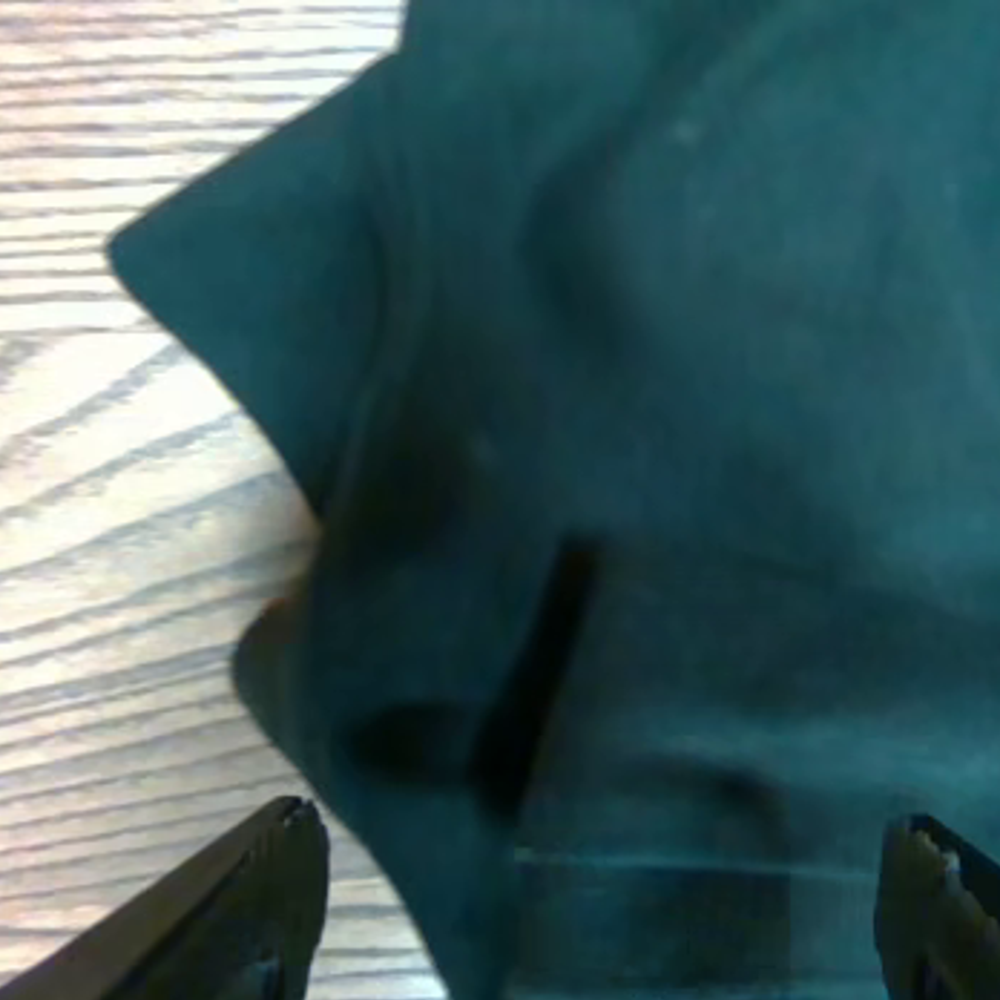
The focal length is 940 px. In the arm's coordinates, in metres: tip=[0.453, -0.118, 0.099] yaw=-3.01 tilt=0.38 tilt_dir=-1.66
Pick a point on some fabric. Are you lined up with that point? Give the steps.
Fabric: at (872, 372)
Going straight down, the gripper lands at: (565, 644)
Error right in the picture ≈ 0.063 m
Error up in the picture ≈ 0.056 m
Picture right, in the arm's axes = (cos(yaw), sin(yaw)) = (cos(-3.01), sin(-3.01)) = (-0.991, -0.131)
Picture up, in the arm's axes = (-sin(yaw), cos(yaw)) = (0.131, -0.991)
Move = error right × picture right + error up × picture up = 0.063 × (-0.991, -0.131) + 0.056 × (0.131, -0.991) = (-0.055, -0.064) m
New position = tip + move = (0.453, -0.118) + (-0.055, -0.064) = (0.398, -0.182) m
Distance to move = √((-0.055)² + (-0.064)²) = 0.084 m
Lined up (within 0.02 m)? 0.084 ≥ 0.02, so no
